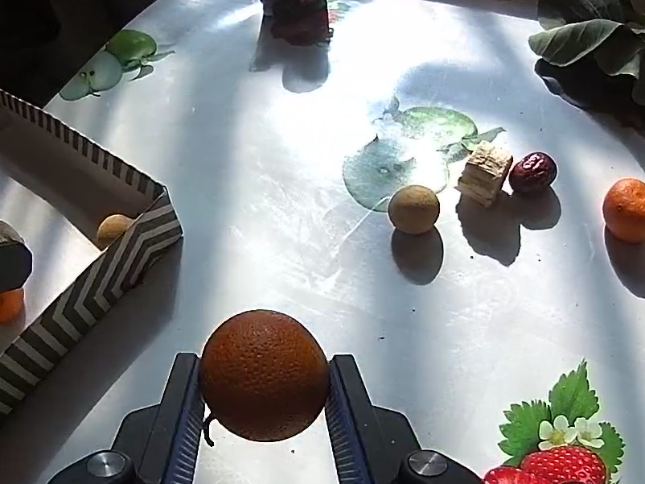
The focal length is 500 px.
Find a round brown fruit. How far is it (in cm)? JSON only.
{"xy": [110, 229], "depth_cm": 25.2}
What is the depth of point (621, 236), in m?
0.195
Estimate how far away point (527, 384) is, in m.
0.180
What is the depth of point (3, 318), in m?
0.247
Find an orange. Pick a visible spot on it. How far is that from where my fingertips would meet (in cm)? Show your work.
Where the fingertips would meet: at (259, 381), depth ~ 12.9 cm
Orange: at (261, 368), depth ~ 10.6 cm
Ahead = object depth - fingertip depth = 10.6 - 12.9 = -2.3 cm
Right of the fingertips ~ 0.0 cm
Down from the fingertips ~ -0.9 cm
Total distance = sqrt(ahead**2 + right**2 + down**2) = sqrt((-2.3)**2 + 0.0**2 + (-0.9)**2) = 2.5 cm
